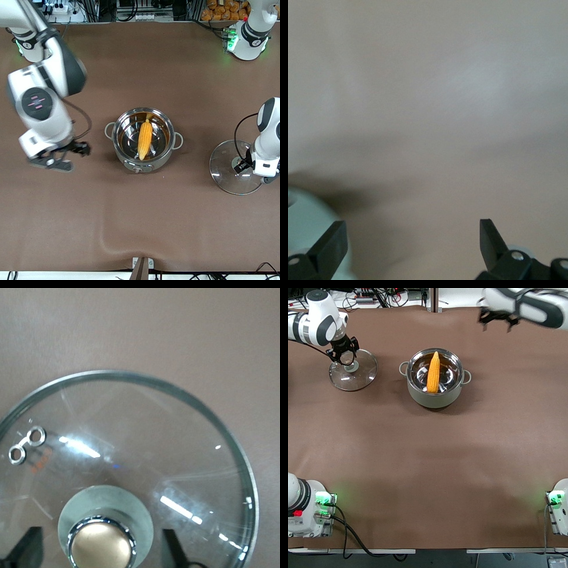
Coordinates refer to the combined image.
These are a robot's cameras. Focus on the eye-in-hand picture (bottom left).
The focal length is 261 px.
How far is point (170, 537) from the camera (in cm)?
14.2
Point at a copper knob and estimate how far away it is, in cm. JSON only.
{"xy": [101, 548], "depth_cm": 16.4}
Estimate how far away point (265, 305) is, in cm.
19.9
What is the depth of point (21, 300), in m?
0.20
